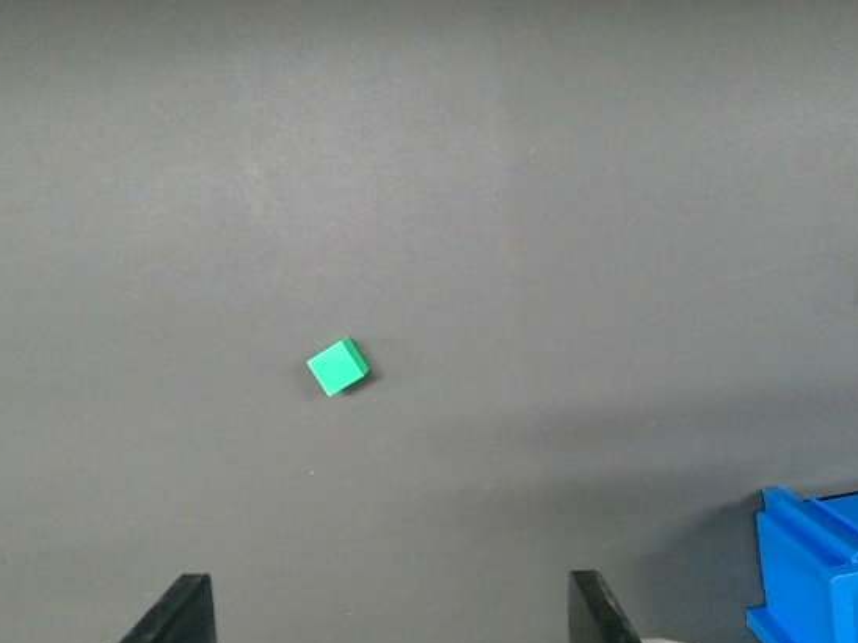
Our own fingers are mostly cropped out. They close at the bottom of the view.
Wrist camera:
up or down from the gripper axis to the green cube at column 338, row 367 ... Up.
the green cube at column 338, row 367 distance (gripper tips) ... 14.2 inches.
